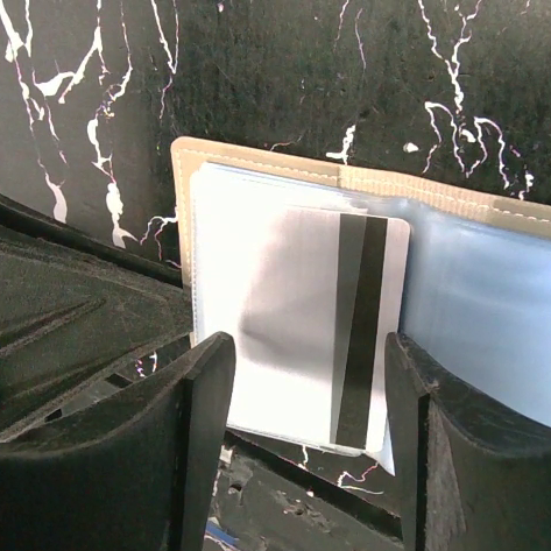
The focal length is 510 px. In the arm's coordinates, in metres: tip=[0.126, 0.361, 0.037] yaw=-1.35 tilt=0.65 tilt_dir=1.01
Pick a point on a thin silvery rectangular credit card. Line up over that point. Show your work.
Thin silvery rectangular credit card: pixel (296, 265)
Going straight down, the gripper lands at: (326, 326)
Gap right in the picture ~ -0.010 m
Gap up in the picture ~ 0.019 m
Picture right, in the arm's axes = (cos(yaw), sin(yaw)) = (cos(-1.35), sin(-1.35)) = (0.219, -0.976)
Picture up, in the arm's axes = (-sin(yaw), cos(yaw)) = (0.976, 0.219)
Move = gap right * picture right + gap up * picture up = -0.010 * (0.219, -0.976) + 0.019 * (0.976, 0.219) = (0.016, 0.014) m
Goal = tip + move = (0.126, 0.361) + (0.016, 0.014) = (0.142, 0.375) m
Distance to move = sqrt(0.016**2 + 0.014**2) = 0.021 m
Lined up before the move (within 0.02 m)? 0.021 >= 0.02, so no
